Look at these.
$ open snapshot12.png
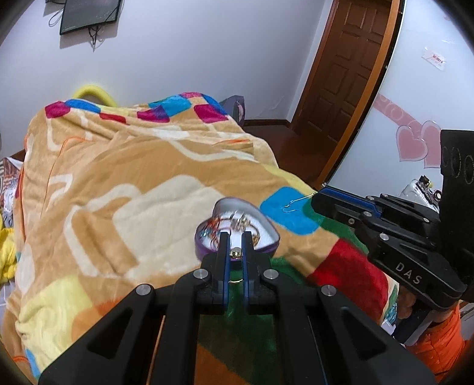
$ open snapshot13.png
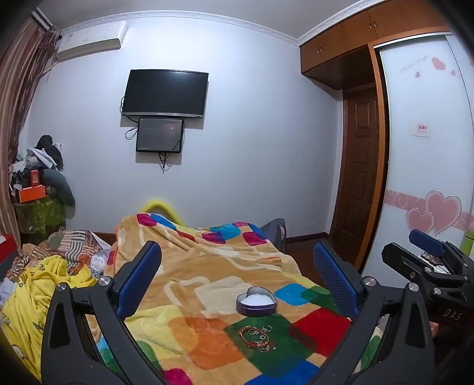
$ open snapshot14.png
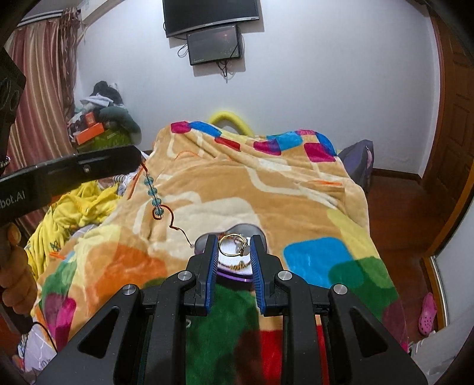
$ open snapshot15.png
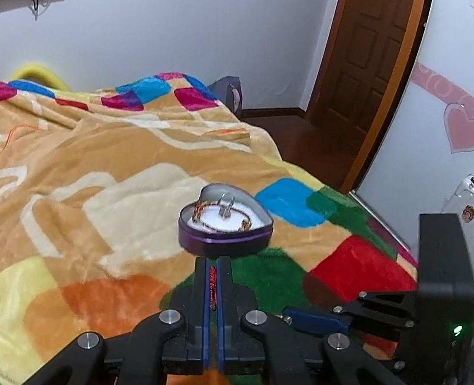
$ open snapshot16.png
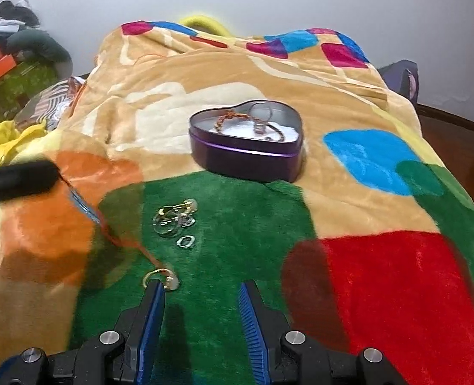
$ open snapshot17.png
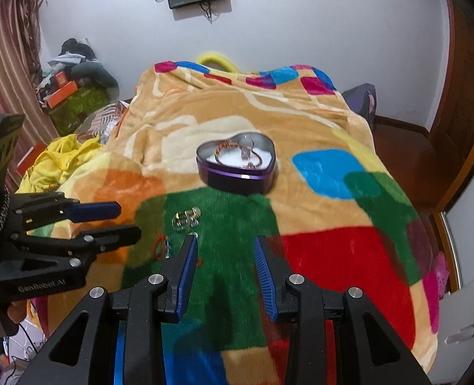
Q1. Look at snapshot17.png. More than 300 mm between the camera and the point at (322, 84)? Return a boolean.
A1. true

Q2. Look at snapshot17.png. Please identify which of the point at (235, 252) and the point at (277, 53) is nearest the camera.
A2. point at (235, 252)

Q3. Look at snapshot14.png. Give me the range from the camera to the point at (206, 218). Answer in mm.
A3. 342

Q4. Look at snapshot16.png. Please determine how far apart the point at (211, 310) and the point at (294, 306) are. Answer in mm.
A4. 45

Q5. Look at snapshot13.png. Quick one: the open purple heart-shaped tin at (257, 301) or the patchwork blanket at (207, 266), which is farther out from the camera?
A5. patchwork blanket

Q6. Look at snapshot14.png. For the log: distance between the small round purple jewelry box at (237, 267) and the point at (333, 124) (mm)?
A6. 1456

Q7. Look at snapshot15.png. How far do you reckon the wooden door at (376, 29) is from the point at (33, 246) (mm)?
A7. 2130

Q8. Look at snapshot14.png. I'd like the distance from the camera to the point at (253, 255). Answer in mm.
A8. 102

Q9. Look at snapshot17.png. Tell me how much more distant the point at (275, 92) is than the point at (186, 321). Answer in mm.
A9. 503

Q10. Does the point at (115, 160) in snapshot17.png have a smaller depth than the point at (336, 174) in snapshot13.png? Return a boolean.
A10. true

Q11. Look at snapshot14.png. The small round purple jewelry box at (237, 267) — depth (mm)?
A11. 217

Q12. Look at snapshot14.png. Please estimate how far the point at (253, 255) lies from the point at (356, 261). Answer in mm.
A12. 224

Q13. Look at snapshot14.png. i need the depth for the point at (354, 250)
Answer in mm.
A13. 236

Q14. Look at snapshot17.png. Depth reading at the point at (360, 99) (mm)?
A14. 1066

